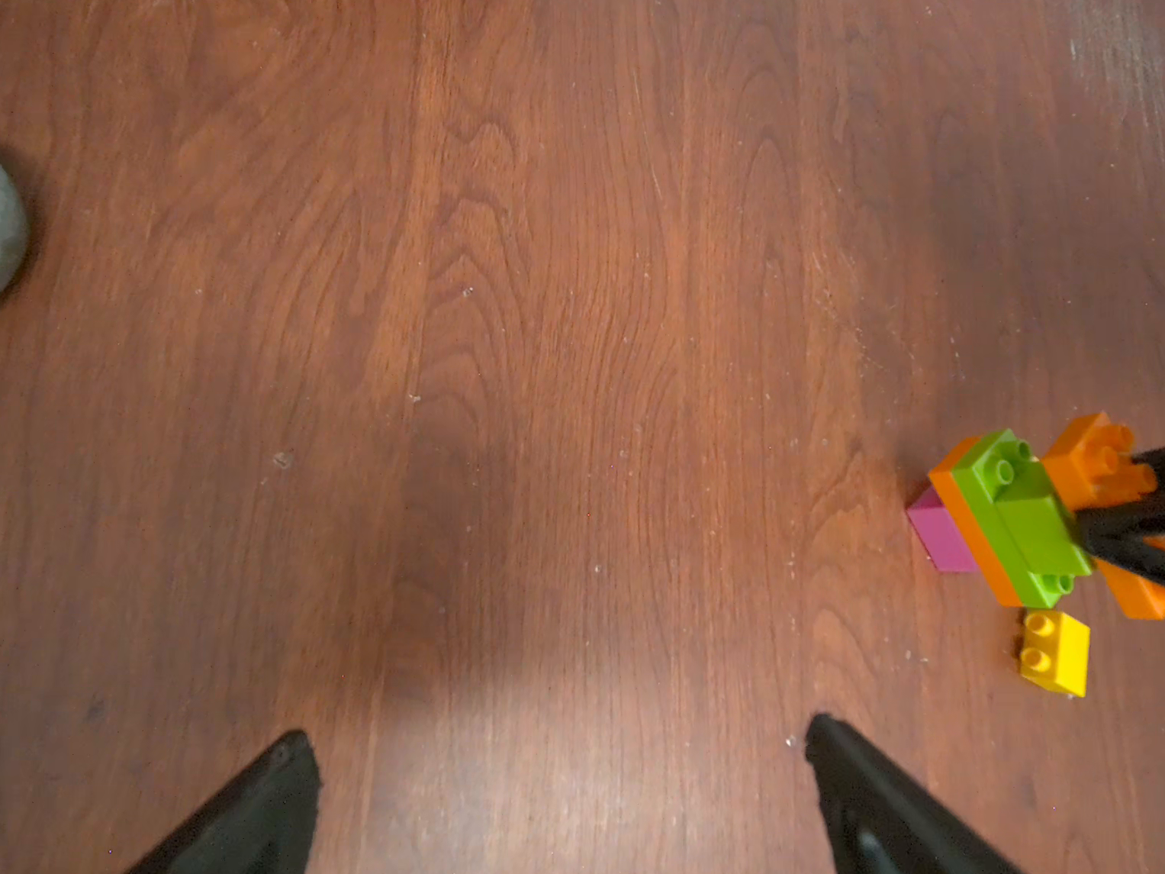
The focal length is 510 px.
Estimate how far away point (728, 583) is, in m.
0.208
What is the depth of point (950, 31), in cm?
32.5
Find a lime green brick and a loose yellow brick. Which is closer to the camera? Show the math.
Lime green brick: at (1014, 518), depth ≈ 21.5 cm
Loose yellow brick: at (1053, 653), depth ≈ 24.1 cm
Compare the depths: 21.5 < 24.1
Answer: lime green brick
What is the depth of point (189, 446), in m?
0.159
